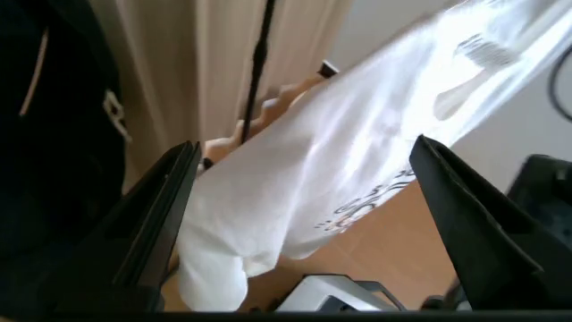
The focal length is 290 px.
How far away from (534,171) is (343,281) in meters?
0.672

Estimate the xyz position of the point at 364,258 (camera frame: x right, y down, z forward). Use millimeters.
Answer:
(373, 447, 1327)

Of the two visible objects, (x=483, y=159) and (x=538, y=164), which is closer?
(x=538, y=164)

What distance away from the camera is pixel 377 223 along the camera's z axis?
143.6 cm

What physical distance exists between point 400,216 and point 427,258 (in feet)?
0.735

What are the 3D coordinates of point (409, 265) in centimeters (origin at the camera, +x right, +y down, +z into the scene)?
(59.3, 48.3, 134.4)

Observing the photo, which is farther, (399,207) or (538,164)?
(399,207)

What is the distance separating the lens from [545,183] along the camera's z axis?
485 mm

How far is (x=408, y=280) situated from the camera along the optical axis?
1.304m

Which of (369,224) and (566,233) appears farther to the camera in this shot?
(369,224)

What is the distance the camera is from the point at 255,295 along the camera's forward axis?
3.789 feet

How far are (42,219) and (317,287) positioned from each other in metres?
0.842

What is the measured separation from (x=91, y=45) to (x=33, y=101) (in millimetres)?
125

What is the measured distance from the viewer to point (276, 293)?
3.860 ft

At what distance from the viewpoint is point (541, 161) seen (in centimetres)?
51.4

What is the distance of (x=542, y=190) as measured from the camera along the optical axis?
18.81 inches

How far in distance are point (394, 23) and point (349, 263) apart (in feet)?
3.879

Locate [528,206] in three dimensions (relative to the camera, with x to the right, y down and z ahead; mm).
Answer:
(397, 71, 461)

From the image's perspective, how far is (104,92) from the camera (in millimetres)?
371

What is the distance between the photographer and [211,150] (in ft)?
4.460

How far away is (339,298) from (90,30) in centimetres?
96.2
